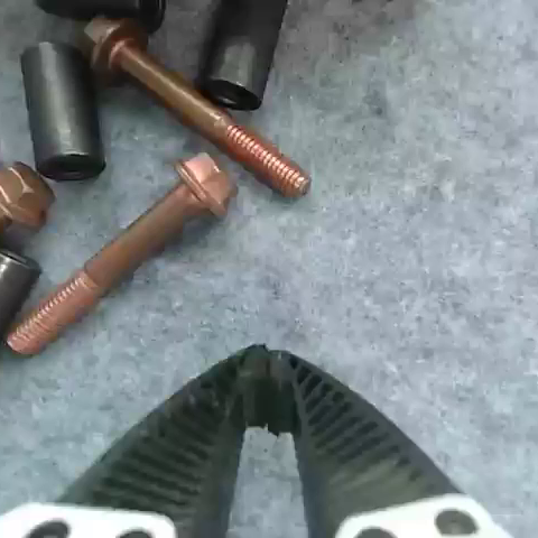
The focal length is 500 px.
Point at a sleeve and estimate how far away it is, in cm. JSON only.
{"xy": [62, 110], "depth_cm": 13.4}
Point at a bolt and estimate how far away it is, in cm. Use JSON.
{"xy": [124, 254], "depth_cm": 13.1}
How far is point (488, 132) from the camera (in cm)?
14.0
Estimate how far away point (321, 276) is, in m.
0.14
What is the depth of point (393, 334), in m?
0.14
